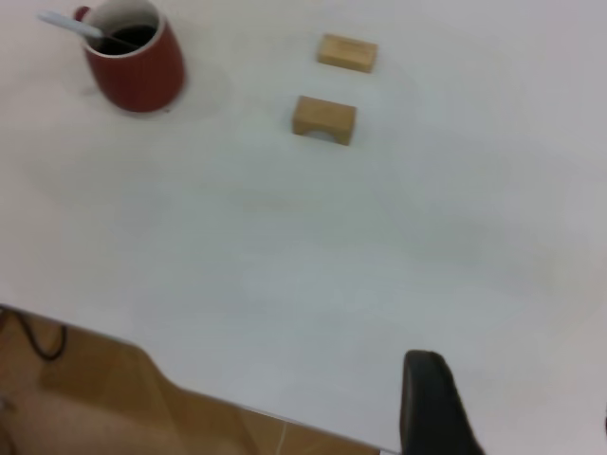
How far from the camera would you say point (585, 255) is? 55.4 cm
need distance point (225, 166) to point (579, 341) 37.3 cm
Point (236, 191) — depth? 58.1 cm
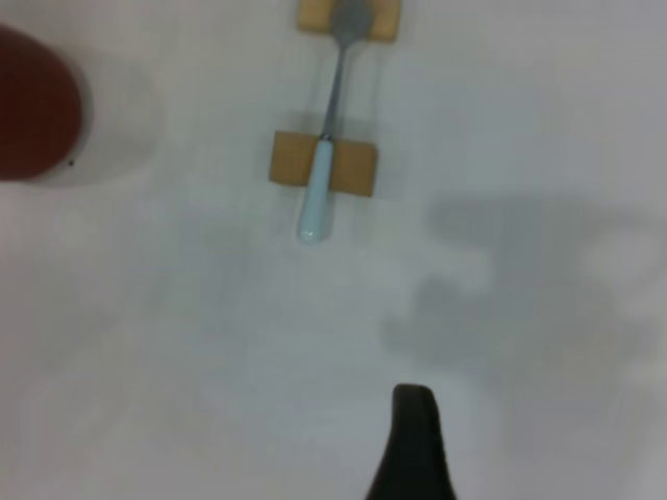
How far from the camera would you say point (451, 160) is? 40.0 cm
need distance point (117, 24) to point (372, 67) 17.2 cm
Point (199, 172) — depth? 41.6 cm
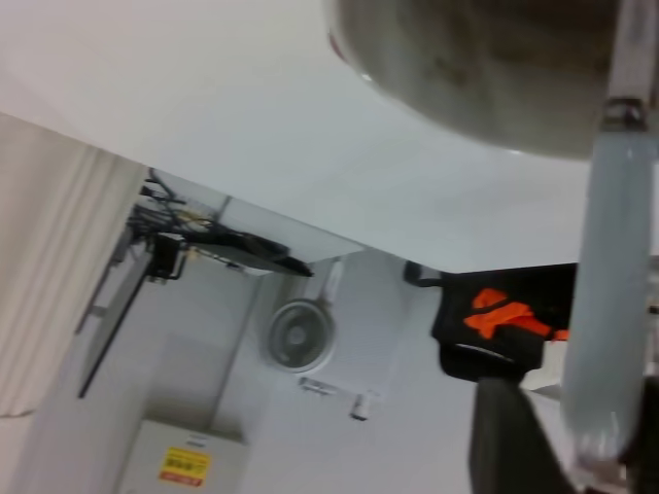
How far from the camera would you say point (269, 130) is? 46.6 cm
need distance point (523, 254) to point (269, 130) 26.8 cm
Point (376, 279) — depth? 263.2 cm
